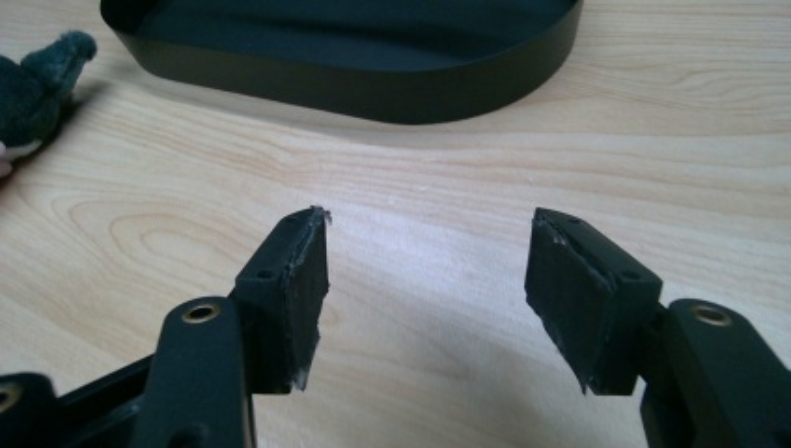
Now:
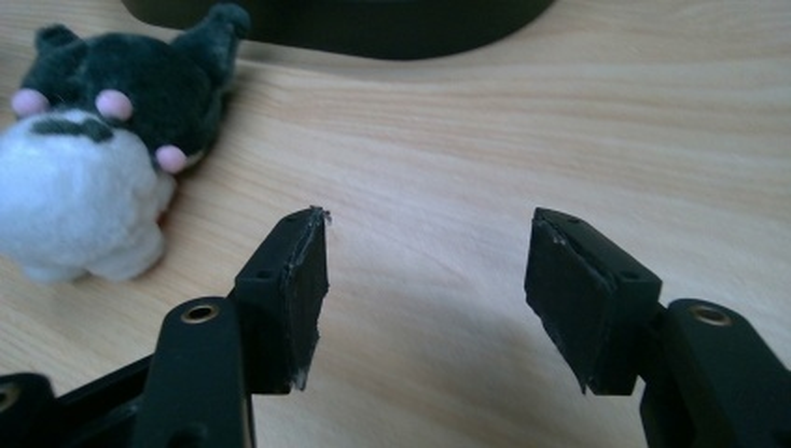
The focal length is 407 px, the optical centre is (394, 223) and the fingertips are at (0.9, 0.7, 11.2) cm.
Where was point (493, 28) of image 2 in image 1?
[500, 94]
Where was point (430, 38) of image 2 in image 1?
[435, 104]
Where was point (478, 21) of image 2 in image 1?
[484, 90]
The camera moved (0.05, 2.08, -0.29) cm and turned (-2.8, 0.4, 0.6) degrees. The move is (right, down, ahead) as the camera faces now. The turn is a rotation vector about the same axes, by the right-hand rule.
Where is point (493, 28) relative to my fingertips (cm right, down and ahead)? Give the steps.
In image 1: (500, 94)
Lens distortion: small
With the camera's turn undone = (500, 94) rotated by (2.8, -0.4, -0.6) degrees = (497, 71)
Parallax in y = 71 - 28 = 43 px
Pixels from centre = 71 - 223 = -152 px
Depth = (focal length * move down - pixels from centre * move ahead) / parallax = (407 * 2.08 - (-152) * (-0.29)) / 43 = (846.56 - 44.08) / 43 = 802.48 / 43 = 18.7 cm
Right of the camera = (x - centre x) * depth / focal length = (493 - 394) * 18.7 / 407 = 4.5 cm
Down from the camera = (y - centre y) * depth / focal length = (28 - 223) * 18.7 / 407 = -9.0 cm
Offset = (right, down, depth) - fingertips = (4.5, -9.0, 18.7) - (0.9, 0.7, 11.2) = (3.6, -9.7, 7.5) cm
Between the fingers? no
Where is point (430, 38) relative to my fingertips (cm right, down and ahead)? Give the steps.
In image 1: (435, 104)
Lens distortion: small
With the camera's turn undone = (435, 104) rotated by (2.8, -0.4, -0.6) degrees = (431, 82)
Parallax in y = 82 - 38 = 44 px
Pixels from centre = 82 - 223 = -141 px
Depth = (focal length * move down - pixels from centre * move ahead) / parallax = (407 * 2.08 - (-141) * (-0.29)) / 44 = (846.56 - 40.89) / 44 = 805.67 / 44 = 18.3 cm
Right of the camera = (x - centre x) * depth / focal length = (430 - 394) * 18.3 / 407 = 1.6 cm
Down from the camera = (y - centre y) * depth / focal length = (38 - 223) * 18.3 / 407 = -8.3 cm
Offset = (right, down, depth) - fingertips = (1.6, -8.3, 18.3) - (0.9, 0.7, 11.2) = (0.7, -9.0, 7.1) cm
Between the fingers? no
